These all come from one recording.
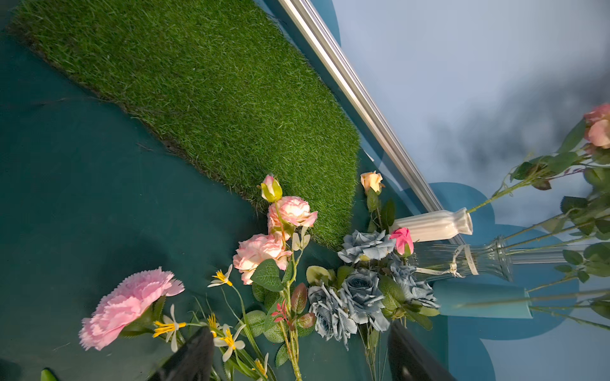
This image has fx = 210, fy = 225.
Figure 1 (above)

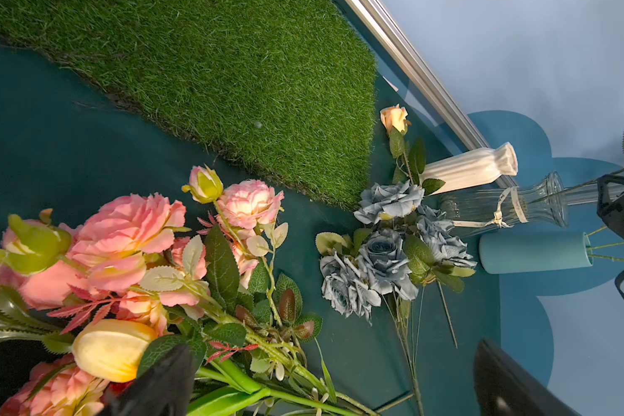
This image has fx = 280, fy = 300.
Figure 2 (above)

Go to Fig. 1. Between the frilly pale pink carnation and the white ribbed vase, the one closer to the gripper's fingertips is the frilly pale pink carnation.
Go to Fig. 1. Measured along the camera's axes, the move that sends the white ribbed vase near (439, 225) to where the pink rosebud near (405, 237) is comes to 7.3 cm left, 2.1 cm down and 0.9 cm back.
